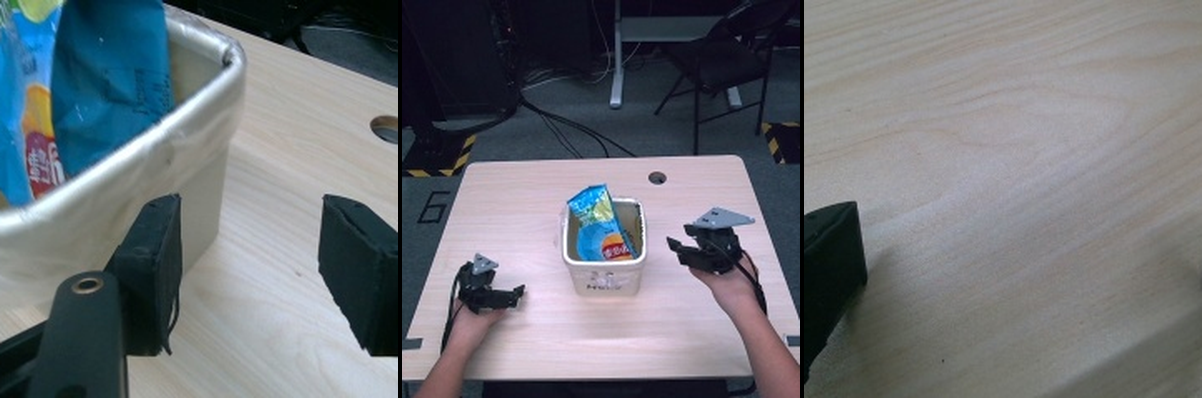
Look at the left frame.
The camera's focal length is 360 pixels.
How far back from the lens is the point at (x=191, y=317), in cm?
25.0 cm.
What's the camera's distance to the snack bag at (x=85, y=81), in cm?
18.2 cm.
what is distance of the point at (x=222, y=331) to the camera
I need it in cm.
24.4 cm.
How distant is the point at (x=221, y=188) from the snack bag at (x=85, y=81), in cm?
11.1 cm.
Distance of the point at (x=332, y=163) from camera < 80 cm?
Yes.
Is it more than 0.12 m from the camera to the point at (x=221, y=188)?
Yes.
